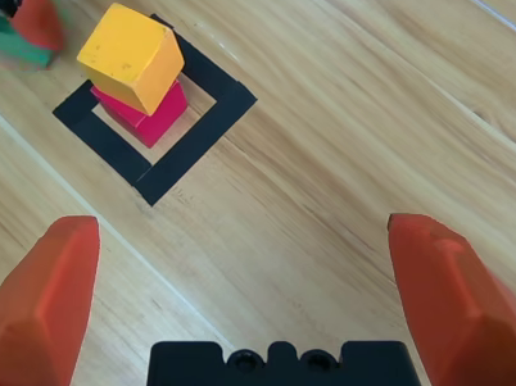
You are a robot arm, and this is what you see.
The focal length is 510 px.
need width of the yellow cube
Around 2.0in
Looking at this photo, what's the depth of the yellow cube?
Around 10.6in
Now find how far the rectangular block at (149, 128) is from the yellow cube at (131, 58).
Around 2.5in
